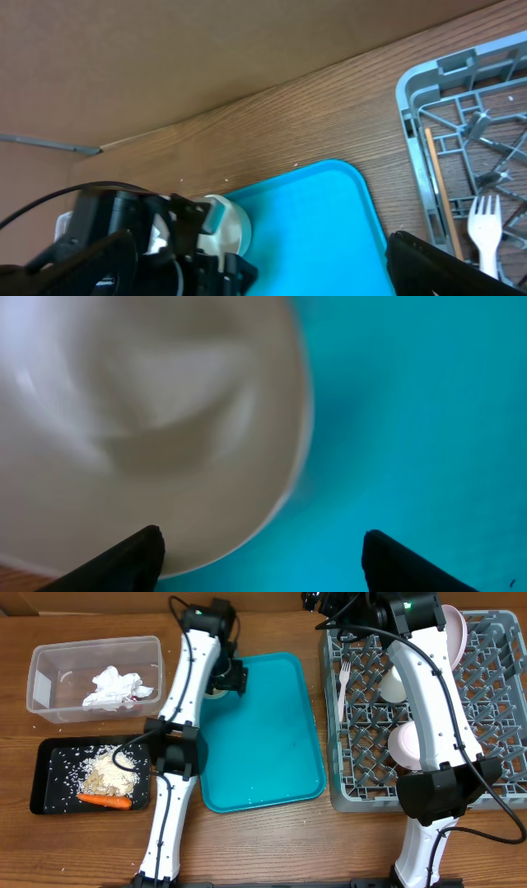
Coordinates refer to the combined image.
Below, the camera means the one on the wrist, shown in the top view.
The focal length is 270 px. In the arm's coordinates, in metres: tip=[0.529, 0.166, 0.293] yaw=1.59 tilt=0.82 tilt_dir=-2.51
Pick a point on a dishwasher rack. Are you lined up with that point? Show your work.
Dishwasher rack: at (428, 90)
Where the gripper would land if lowered vertically: (382, 216)
Gap right in the picture ≈ 0.066 m
Gap up in the picture ≈ 0.137 m
Picture right, in the arm's axes = (cos(yaw), sin(yaw)) = (cos(1.59), sin(1.59)) = (-0.019, 1.000)
Picture up, in the arm's axes = (-sin(yaw), cos(yaw)) = (-1.000, -0.019)
Move = gap right × picture right + gap up × picture up = 0.066 × (-0.019, 1.000) + 0.137 × (-1.000, -0.019) = (-0.138, 0.063) m
Target = tip + move = (0.529, 0.166) + (-0.138, 0.063) = (0.391, 0.229) m
Length of the move = √((-0.138)² + 0.063²) = 0.152 m
Lined up (within 0.02 m)? 0.152 ≥ 0.02, so no
